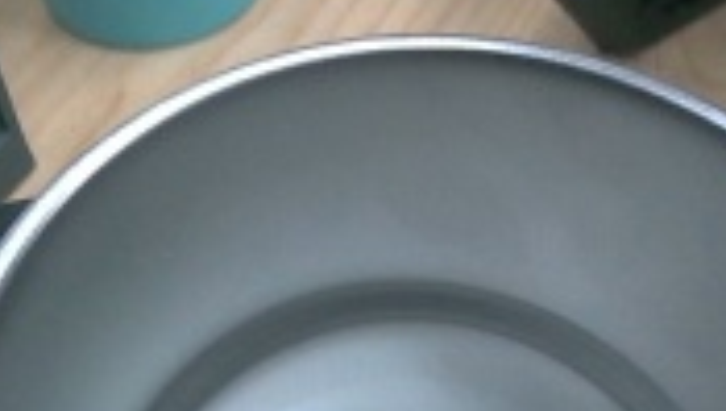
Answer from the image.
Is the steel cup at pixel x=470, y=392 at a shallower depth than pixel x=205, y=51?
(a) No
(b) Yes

(b)

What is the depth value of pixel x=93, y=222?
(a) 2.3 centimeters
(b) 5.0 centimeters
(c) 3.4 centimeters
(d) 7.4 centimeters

(d)

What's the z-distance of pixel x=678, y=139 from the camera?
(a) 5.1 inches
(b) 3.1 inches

(b)

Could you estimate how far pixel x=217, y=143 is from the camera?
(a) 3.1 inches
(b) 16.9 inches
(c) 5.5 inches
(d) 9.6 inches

(a)

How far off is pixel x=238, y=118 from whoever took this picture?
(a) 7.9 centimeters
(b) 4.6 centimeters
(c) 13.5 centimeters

(a)

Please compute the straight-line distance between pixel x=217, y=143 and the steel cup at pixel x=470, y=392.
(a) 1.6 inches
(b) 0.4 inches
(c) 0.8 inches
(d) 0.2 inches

(a)

